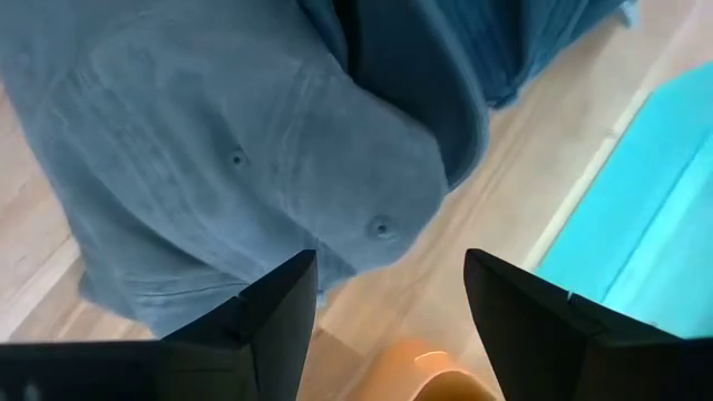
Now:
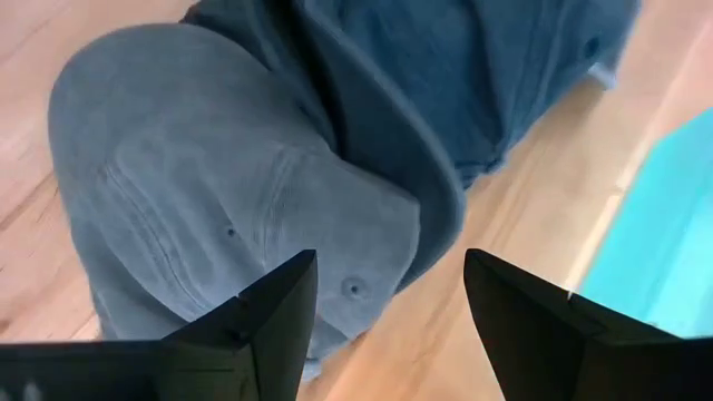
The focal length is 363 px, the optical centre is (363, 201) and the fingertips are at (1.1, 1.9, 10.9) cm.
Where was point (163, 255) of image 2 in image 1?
[158, 182]
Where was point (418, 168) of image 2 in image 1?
[440, 97]
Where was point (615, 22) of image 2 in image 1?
out of view
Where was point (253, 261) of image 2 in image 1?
[268, 193]
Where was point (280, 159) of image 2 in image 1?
[300, 80]
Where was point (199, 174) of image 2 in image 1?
[204, 92]
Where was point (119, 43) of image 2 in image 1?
out of view
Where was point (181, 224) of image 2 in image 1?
[177, 146]
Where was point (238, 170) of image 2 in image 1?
[250, 90]
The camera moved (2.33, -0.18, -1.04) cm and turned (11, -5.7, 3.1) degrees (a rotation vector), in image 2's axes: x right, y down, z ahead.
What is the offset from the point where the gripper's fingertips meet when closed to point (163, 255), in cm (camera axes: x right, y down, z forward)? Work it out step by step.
In image 1: (158, 182)
Lens distortion: small
Corrected for the turn = (158, 182) rotated by (-11, 5.7, -3.1) degrees = (203, 261)
Parallax in x = 203 - 163 = 40 px
Pixels from centre = 203 - 363 = -160 px
Depth = (focal length × move right - pixels from centre × move ahead) / parallax = (363 × 2.33 - (-160) × (-1.04)) / 40 = (845.79 - 166.4) / 40 = 679.39 / 40 = 17.0 cm
Right of the camera ≈ -9.5 cm
Down from the camera ≈ 2.6 cm
Offset = (right, down, depth) - fingertips = (-9.5, 2.6, 17.0) - (1.1, 1.9, 10.9) = (-10.6, 0.7, 6.1) cm
Between the fingers? no
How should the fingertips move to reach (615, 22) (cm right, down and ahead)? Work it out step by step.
In image 1: out of view, so can't triangulate
Depth ≈ 19.5 cm
Right of the camera ≈ 13.7 cm
Down from the camera ≈ -9.7 cm
Offset = (right, down, depth) - fingertips = (13.7, -9.7, 19.5) - (1.1, 1.9, 10.9) = (12.6, -11.6, 8.6) cm
Between the fingers? no
